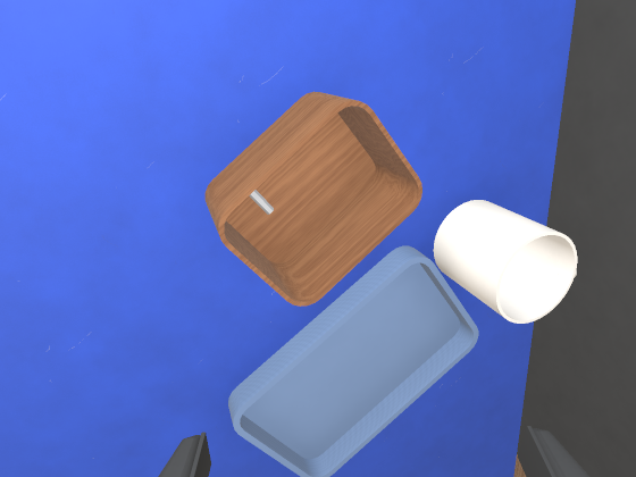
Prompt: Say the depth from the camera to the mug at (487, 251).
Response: 39.1 cm

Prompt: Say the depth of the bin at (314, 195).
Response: 39.4 cm

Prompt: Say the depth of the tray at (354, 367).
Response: 48.1 cm

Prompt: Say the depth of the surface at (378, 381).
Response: 50.0 cm

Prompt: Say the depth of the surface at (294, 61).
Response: 35.2 cm

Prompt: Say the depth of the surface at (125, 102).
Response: 32.4 cm

